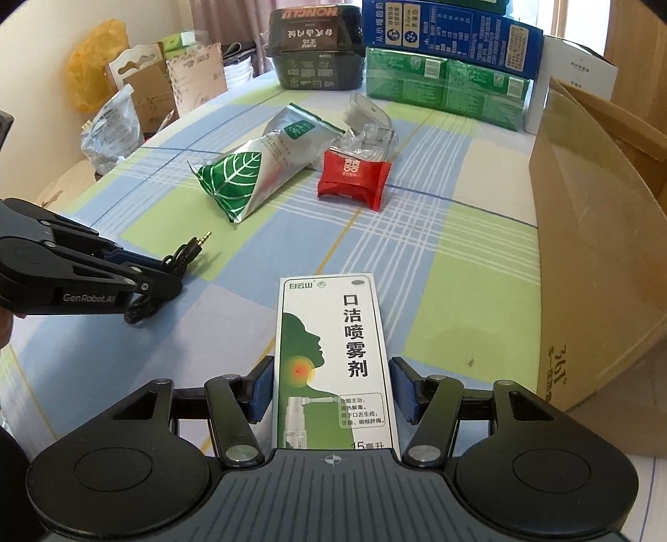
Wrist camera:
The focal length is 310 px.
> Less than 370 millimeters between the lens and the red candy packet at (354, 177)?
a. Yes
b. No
a.
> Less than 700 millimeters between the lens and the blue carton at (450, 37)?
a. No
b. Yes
b.
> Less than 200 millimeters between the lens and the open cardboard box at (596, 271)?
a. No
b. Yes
b.
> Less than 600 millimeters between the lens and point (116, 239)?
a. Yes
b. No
a.
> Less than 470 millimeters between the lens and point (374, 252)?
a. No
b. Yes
b.
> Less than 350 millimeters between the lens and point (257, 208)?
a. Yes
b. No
a.
